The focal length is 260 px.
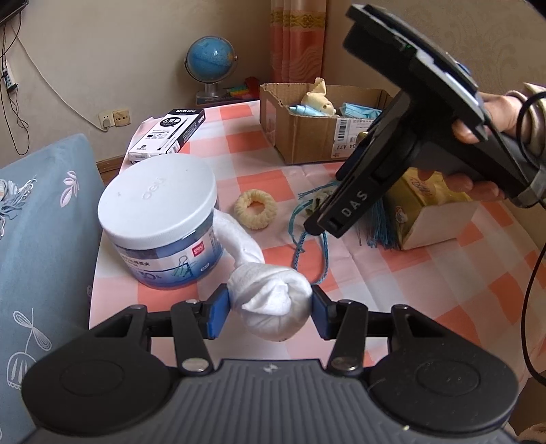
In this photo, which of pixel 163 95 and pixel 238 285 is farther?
pixel 163 95

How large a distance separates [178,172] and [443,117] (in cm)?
18.7

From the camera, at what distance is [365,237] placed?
238 millimetres

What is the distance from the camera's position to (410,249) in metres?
0.229

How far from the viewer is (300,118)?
0.262m

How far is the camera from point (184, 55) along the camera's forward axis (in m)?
0.939

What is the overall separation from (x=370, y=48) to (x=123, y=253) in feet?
0.656

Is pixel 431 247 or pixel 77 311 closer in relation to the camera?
pixel 431 247

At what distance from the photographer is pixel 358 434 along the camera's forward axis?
0.036m

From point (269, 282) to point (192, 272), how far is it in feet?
0.287

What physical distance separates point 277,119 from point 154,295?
0.820 ft

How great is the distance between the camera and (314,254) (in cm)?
22.6

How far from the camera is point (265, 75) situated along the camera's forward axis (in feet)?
3.697

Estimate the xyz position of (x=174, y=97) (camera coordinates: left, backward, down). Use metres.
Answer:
(0.476, -1.079, -0.658)

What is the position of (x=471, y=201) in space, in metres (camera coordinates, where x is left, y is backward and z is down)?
(-0.201, -0.194, -0.028)

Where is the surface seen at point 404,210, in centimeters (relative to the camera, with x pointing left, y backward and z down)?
(-12.4, -21.1, -1.7)

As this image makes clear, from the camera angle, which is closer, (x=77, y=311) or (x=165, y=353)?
(x=165, y=353)

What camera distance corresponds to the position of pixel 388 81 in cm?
51.4

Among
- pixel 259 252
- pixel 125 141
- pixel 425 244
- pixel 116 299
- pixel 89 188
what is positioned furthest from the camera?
pixel 125 141

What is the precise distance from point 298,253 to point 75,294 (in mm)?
632

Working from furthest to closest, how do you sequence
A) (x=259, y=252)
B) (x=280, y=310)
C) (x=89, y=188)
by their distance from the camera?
(x=89, y=188), (x=259, y=252), (x=280, y=310)

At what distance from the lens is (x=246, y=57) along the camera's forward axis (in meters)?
1.034

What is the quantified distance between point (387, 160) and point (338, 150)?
199mm
